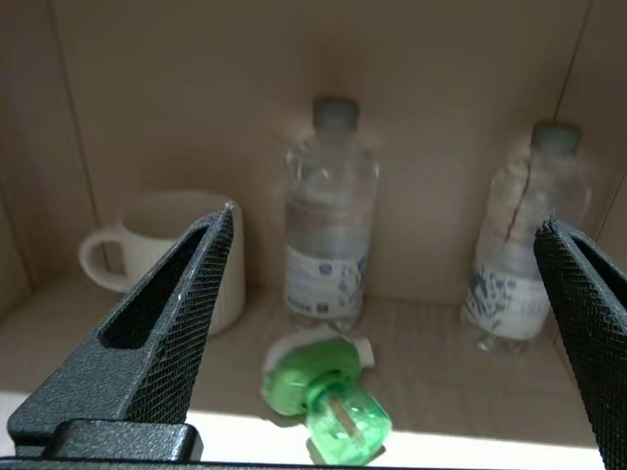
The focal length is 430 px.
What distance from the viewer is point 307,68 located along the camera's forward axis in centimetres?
31.0

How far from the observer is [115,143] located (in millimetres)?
350

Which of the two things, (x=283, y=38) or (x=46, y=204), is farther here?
(x=46, y=204)

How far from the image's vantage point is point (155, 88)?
327 mm

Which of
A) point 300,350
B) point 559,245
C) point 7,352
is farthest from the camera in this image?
point 7,352

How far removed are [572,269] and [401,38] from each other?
24.6 centimetres

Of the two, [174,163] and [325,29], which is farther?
[174,163]

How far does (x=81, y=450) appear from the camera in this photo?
0.059m

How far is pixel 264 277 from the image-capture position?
15.63 inches

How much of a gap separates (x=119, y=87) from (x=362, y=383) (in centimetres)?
28.5

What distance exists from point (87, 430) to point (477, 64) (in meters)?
0.315

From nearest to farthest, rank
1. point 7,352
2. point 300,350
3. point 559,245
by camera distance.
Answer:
point 559,245 < point 300,350 < point 7,352

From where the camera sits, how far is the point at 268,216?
36.8cm

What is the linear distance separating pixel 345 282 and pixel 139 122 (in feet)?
0.662

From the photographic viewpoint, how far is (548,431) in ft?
0.905

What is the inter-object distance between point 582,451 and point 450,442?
8.8cm

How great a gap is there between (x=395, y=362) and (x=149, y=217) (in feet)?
0.736

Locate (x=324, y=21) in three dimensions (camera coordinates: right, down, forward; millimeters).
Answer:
(8, -148, 293)

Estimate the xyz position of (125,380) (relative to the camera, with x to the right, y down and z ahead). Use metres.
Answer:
(-0.030, 0.024, 0.071)

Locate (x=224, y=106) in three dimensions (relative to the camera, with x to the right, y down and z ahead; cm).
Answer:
(-6.7, -9.7, 32.9)

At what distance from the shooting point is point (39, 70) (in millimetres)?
322

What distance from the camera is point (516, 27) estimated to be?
28.1cm

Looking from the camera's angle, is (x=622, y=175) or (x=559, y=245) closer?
(x=559, y=245)
